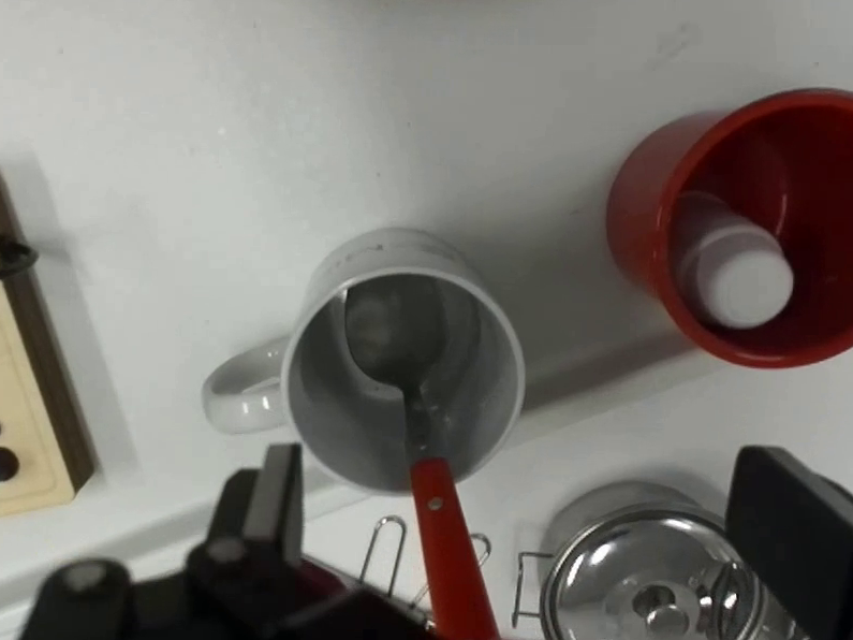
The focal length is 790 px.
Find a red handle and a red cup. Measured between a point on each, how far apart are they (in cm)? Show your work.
Red handle: at (447, 552), depth ≈ 22.8 cm
Red cup: at (813, 230), depth ≈ 31.0 cm
Difference in the image plane ≈ 18.8 cm
Depth difference = 31.0 - 22.8 = 8.2 cm
Straight-line distance = √(difference in the image plane² + depth difference²) = √(18.8² + 8.2²) = 20.5 cm
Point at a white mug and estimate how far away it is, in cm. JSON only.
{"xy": [244, 396], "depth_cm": 27.5}
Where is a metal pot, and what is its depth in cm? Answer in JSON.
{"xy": [653, 594], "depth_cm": 34.1}
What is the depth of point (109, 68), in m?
0.33
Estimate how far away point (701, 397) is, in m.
0.36
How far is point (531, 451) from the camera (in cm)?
36.6
